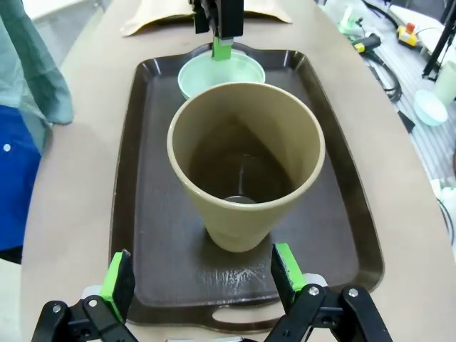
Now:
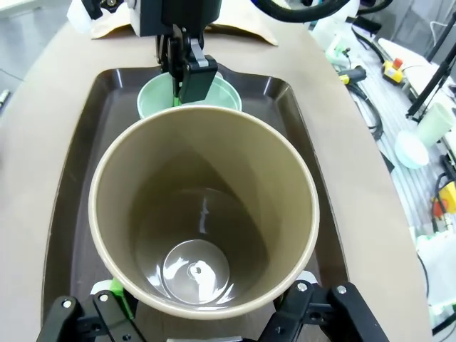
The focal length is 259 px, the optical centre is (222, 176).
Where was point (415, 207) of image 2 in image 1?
[439, 162]
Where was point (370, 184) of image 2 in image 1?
[387, 134]
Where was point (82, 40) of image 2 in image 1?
[114, 38]
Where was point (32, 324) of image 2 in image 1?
[99, 275]
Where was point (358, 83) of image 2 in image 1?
[374, 49]
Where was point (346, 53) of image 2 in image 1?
[359, 22]
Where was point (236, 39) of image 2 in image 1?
[254, 21]
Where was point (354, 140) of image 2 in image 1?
[369, 98]
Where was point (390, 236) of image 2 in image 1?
[408, 179]
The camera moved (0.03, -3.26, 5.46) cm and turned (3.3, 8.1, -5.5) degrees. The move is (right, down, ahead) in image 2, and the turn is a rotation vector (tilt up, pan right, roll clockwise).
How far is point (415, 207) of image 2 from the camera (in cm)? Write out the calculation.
In image 1: (439, 162)
Lens distortion: too large to triangulate
Depth by eye ≈ 50.3 cm
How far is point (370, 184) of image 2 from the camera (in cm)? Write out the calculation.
In image 1: (387, 134)
Lens distortion: too large to triangulate
Depth by eye ≈ 32.8 cm
